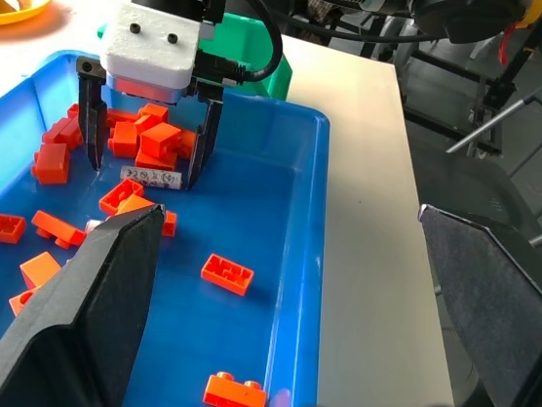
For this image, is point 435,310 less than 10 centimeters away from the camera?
no
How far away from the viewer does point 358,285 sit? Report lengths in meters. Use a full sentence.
In camera coordinates, point 358,285 has a depth of 0.276 meters.
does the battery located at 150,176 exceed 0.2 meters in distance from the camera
yes
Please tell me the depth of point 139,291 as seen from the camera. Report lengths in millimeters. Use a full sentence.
The z-distance from the camera to point 139,291 is 83 millimeters.
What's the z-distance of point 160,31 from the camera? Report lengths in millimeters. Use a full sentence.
In this image, the depth of point 160,31 is roughly 199 millimeters.
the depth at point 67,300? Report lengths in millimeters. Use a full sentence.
The distance between the lens and point 67,300 is 62 millimeters.
